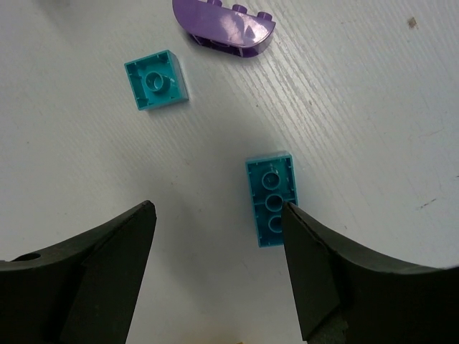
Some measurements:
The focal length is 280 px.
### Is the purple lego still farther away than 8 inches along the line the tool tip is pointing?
Nope.

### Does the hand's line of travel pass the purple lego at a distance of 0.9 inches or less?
Nope.

